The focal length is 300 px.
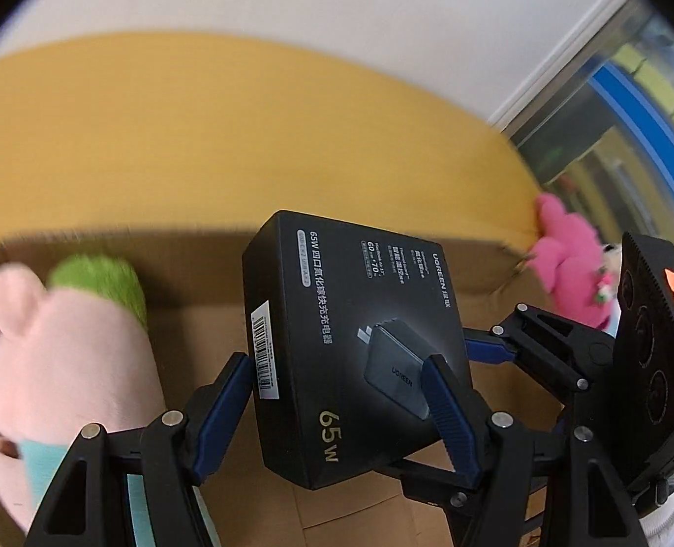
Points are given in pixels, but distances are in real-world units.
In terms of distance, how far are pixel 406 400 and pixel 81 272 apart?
140mm

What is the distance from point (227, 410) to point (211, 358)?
10.4 centimetres

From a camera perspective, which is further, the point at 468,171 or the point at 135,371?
the point at 468,171

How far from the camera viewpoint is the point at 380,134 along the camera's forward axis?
38.7cm

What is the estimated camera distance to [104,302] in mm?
94

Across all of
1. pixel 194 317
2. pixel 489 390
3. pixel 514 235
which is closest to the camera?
pixel 194 317

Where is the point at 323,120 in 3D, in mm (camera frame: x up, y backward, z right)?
(193, -347, -17)

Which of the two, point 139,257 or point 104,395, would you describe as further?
point 139,257

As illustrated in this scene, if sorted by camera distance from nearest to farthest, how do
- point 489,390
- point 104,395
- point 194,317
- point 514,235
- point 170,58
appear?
point 104,395
point 194,317
point 489,390
point 170,58
point 514,235

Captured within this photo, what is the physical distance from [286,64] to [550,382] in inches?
19.92

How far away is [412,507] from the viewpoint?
17.6 cm

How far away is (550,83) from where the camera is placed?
545mm

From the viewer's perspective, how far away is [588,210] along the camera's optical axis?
0.574 meters

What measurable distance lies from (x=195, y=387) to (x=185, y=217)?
12.7cm

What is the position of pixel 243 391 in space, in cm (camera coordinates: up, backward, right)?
(-4.1, -9.6, -3.2)

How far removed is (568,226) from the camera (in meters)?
0.405

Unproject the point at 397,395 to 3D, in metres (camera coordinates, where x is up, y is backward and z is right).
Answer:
(-0.044, -0.102, 0.022)

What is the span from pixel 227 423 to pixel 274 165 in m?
0.249

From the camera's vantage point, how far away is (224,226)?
0.468ft

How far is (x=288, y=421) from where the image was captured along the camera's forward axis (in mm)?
87

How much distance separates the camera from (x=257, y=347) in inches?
4.13

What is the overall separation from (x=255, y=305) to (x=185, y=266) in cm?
7.3
